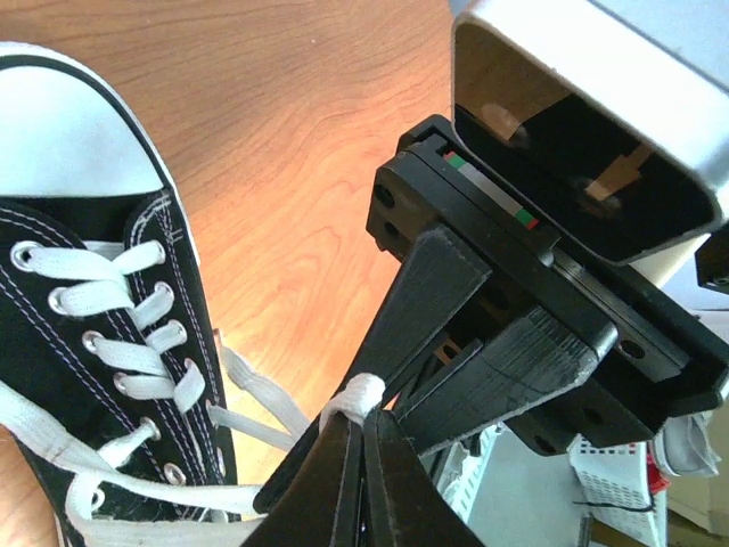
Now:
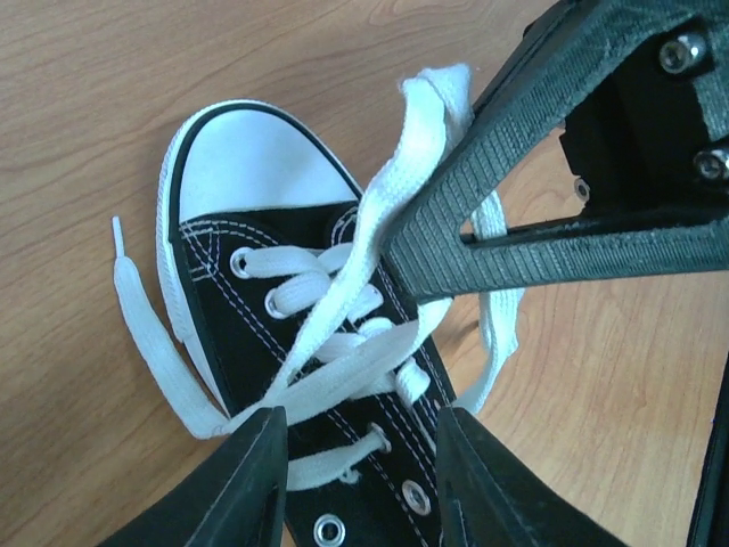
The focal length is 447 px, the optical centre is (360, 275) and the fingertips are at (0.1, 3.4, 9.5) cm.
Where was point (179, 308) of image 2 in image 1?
out of view
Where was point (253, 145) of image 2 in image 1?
[54, 118]
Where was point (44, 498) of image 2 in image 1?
out of view
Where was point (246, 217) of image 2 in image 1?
[36, 210]
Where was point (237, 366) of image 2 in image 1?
[9, 354]
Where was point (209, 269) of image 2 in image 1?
out of view
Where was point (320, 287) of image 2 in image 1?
[113, 297]
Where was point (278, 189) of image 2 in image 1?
[76, 175]
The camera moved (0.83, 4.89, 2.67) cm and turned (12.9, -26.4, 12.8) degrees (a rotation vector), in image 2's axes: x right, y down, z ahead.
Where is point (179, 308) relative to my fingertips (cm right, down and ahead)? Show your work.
In image 1: out of view, so can't triangulate
Depth by eye ~ 14.3 cm
Right of the camera = (x - centre x) * depth / focal length = (179 - 360) * 14.3 / 447 = -5.8 cm
Down from the camera = (y - centre y) * depth / focal length = (308 - 275) * 14.3 / 447 = 1.1 cm
From the fingertips = (right, down, depth) - fingertips = (-5.8, 1.1, 14.3) - (0.1, 3.4, 9.5) = (-5.9, -2.3, 4.8) cm
Would the fingertips close on that exact spot? no
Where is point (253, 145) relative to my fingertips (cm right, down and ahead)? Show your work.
In image 1: (54, 118)
Lens distortion: small
Corrected for the turn = (54, 118) rotated by (-12.9, 26.4, -12.8) degrees = (291, 278)
Disparity in y = 278 - 145 = 133 px
Pixels from centre = 278 - 275 = 3 px
Depth = (focal length * move down - pixels from centre * move ahead) / disparity = (447 * 4.89 - 3 * 2.67) / 133 = (2185.83 - 8.01) / 133 = 2177.82 / 133 = 16.4 cm
Right of the camera = (x - centre x) * depth / focal length = (253 - 360) * 16.4 / 447 = -3.9 cm
Down from the camera = (y - centre y) * depth / focal length = (145 - 275) * 16.4 / 447 = -4.8 cm
From the fingertips = (right, down, depth) - fingertips = (-3.9, -4.8, 16.4) - (0.1, 3.4, 9.5) = (-4.0, -8.2, 6.9) cm
Would the fingertips close on that exact spot? no
